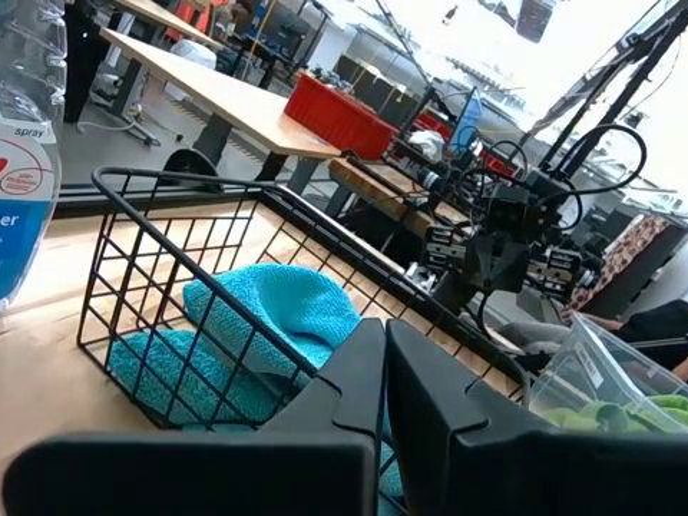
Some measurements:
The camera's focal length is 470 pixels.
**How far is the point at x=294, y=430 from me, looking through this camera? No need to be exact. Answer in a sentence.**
The z-distance from the camera to the point at x=294, y=430 is 6 cm.

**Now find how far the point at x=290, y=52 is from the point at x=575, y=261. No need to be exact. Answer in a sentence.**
The point at x=575, y=261 and the point at x=290, y=52 sit about 503 cm from each other.

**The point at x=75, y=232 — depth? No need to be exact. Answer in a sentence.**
From the viewpoint of this photo, the point at x=75, y=232 is 42 cm away.

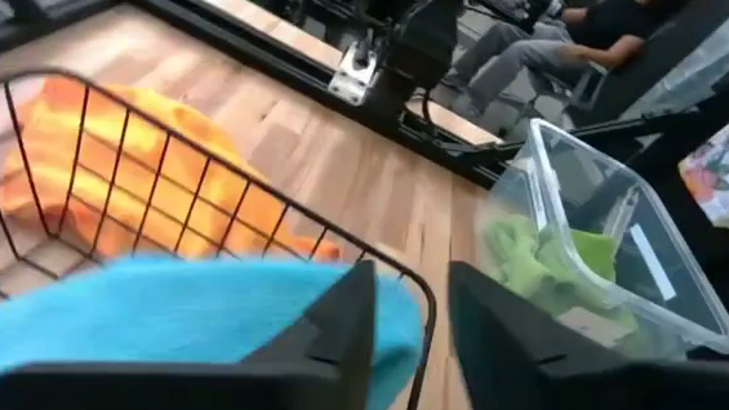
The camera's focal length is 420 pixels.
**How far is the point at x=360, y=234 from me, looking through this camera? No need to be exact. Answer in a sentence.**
The z-distance from the camera to the point at x=360, y=234 is 45 cm.

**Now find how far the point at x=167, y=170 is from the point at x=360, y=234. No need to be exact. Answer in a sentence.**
The point at x=360, y=234 and the point at x=167, y=170 sit about 20 cm from each other.

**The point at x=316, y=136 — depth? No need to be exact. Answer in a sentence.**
From the viewpoint of this photo, the point at x=316, y=136 is 54 cm away.

